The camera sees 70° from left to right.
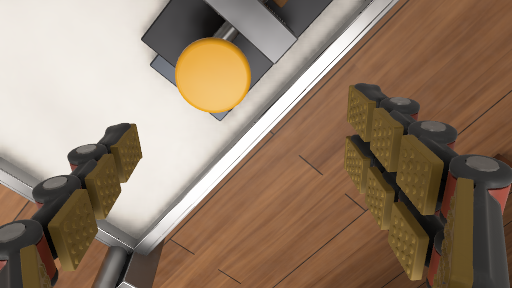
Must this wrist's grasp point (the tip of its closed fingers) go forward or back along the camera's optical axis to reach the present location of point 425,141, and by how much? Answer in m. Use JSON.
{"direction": "back", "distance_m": 0.056}

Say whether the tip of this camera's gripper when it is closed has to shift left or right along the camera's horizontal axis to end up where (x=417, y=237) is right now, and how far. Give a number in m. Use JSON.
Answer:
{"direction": "right", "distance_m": 0.055}

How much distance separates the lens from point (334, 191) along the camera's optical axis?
1459mm

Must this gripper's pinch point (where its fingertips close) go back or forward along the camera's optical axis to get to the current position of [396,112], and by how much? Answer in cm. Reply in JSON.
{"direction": "back", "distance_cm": 3.4}

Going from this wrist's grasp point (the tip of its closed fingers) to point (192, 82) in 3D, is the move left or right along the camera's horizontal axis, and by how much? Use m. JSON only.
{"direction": "left", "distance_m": 0.044}

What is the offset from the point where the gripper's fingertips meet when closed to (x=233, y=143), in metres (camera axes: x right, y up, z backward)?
(-0.018, 0.001, -0.221)

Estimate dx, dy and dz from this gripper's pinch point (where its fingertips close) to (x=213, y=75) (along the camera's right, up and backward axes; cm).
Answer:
(-2.7, 5.4, -11.8)

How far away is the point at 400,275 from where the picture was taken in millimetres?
1671

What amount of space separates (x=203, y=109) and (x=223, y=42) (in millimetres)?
56

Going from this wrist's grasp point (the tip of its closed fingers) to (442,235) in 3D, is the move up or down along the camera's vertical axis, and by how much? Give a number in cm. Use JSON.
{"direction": "down", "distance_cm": 2.7}

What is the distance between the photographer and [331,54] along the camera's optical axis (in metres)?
0.351

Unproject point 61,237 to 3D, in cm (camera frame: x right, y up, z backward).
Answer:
(-5.7, -2.7, -10.7)

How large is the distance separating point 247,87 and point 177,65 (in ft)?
0.186

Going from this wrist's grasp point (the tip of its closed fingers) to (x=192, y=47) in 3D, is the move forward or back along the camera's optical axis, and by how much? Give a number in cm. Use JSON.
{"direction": "forward", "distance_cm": 10.8}

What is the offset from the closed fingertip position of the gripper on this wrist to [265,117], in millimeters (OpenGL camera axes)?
(15, 27, -207)

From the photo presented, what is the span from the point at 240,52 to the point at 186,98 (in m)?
0.057

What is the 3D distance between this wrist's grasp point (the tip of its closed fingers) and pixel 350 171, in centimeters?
5.4

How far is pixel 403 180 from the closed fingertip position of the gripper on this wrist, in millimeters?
74

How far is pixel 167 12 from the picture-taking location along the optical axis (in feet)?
1.092

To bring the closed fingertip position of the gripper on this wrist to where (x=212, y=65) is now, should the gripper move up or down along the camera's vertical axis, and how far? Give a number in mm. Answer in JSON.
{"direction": "up", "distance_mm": 61}
